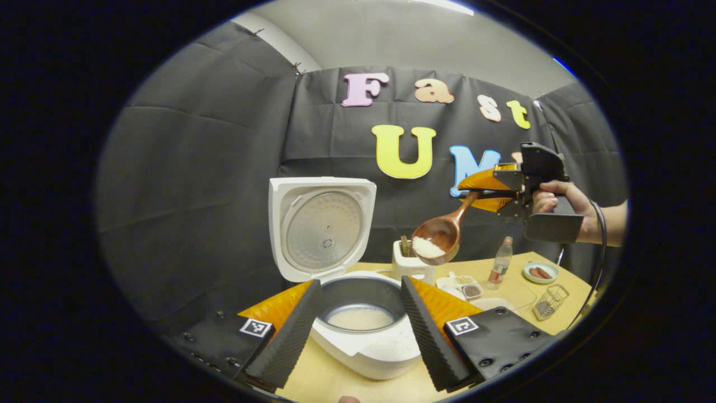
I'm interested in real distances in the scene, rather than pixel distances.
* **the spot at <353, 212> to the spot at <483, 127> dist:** 108.8 cm
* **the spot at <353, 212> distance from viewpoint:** 42.6 cm
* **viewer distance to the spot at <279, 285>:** 92.4 cm
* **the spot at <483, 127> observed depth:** 83.9 cm
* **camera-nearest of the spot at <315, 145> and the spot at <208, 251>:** The spot at <208, 251>
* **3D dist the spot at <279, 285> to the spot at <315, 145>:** 98.3 cm
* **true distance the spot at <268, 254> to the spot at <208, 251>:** 37.8 cm
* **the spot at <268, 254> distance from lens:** 87.4 cm
